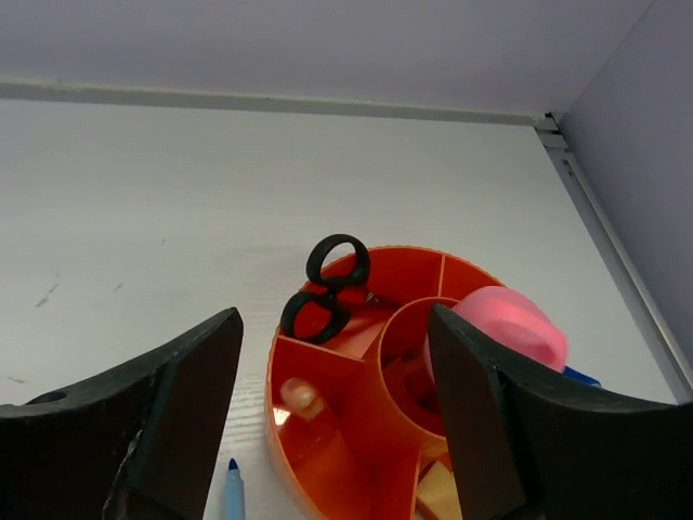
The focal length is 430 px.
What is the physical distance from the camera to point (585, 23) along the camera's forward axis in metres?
0.417

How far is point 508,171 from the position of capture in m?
0.426

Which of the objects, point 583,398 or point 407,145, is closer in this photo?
point 583,398

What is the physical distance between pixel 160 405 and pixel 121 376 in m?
0.011

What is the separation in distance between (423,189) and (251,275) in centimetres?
17.7

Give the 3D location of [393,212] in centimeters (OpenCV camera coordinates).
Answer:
(3.8, -4.3, 36.7)

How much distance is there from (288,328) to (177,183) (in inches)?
7.86

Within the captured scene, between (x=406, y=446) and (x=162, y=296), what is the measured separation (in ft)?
0.630

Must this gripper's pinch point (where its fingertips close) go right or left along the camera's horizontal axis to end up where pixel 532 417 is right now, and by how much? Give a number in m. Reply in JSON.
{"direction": "right", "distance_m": 0.036}

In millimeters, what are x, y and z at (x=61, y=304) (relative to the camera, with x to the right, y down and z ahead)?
(-183, 27, 269)

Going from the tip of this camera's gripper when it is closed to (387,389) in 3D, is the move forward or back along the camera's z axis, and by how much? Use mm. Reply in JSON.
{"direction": "forward", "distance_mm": 19}

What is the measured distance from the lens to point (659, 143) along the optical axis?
1.327ft

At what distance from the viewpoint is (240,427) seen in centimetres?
25.5

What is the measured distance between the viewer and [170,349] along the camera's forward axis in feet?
0.345

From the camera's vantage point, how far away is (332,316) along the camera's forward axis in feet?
0.712

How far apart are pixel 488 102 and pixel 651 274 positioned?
246mm

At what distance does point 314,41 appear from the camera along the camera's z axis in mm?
386

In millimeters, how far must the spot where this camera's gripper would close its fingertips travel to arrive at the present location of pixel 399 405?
50

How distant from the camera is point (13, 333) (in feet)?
0.836

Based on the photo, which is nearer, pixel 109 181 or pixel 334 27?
pixel 109 181

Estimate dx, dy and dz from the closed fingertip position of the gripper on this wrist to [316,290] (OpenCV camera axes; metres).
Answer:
(-0.011, -0.005, 0.063)

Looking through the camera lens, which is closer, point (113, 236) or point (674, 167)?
point (113, 236)

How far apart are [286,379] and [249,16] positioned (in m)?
0.308

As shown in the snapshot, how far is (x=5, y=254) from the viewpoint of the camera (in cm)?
27.8

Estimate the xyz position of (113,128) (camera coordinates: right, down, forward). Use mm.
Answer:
(-194, -111, 350)

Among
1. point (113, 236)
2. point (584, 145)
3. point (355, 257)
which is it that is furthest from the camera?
point (584, 145)

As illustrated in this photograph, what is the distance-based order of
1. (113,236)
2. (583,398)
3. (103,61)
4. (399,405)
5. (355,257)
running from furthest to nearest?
(103,61) → (113,236) → (355,257) → (399,405) → (583,398)
